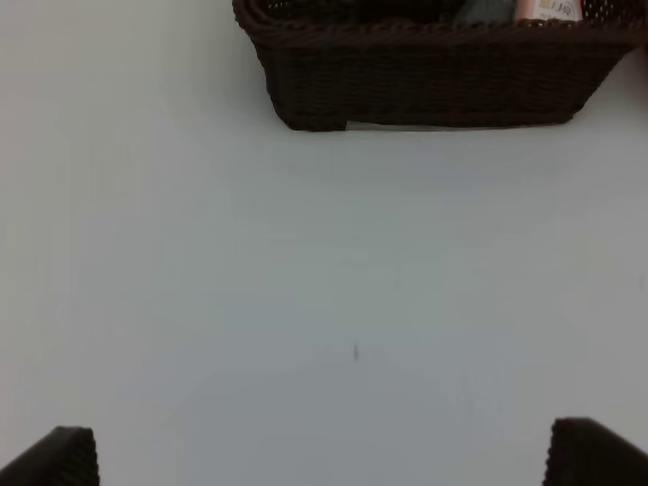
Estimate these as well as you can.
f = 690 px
Need the vertical delta between the gripper's pointing axis and the dark basket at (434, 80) in end-effector coordinates.
=> It's 1.2 cm up.
Sideways distance, fingertips to the dark basket?
=> It's 9.1 cm to the right.
How much further along its pointing direction must the tool tip go to reach the level of the dark basket?
=> 39.8 cm along the approach axis.
